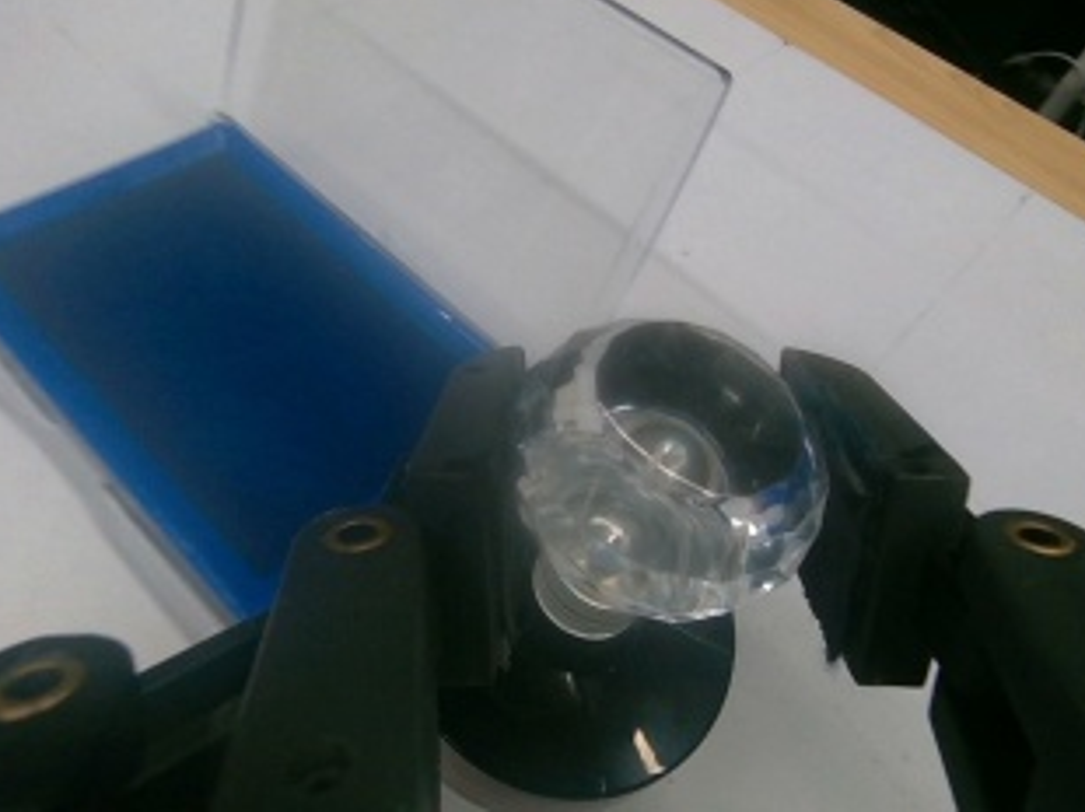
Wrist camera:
Estimate depth: the faceted crystal knob @ (670,481).
A: 8.4cm
B: 1.1cm
C: 4.3cm
D: 2.2cm
A
How wide does the hand have to open to take the faceted crystal knob @ (670,481)?
A: 6.4cm
B: 22.1cm
C: 11.9cm
D: 3.5cm
D
